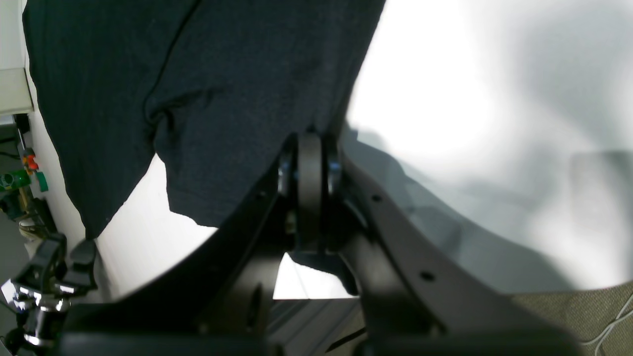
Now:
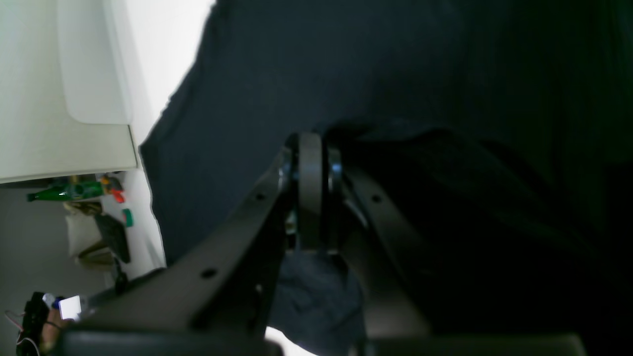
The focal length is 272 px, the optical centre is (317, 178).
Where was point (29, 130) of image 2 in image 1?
out of view
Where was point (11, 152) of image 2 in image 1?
out of view
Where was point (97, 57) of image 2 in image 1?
out of view
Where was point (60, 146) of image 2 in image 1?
out of view
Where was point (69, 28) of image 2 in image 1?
out of view
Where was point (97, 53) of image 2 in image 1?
out of view
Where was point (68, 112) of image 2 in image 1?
out of view
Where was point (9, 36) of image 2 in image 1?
out of view
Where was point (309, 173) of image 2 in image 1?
moved
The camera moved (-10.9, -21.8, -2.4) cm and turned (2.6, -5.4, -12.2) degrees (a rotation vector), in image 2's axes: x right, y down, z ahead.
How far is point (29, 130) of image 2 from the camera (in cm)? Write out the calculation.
Same point in image 1: out of view, so can't triangulate
Estimated depth ≈ 49.6 cm
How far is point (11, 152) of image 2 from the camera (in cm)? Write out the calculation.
Same point in image 1: out of view, so can't triangulate
Estimated depth ≈ 47.8 cm
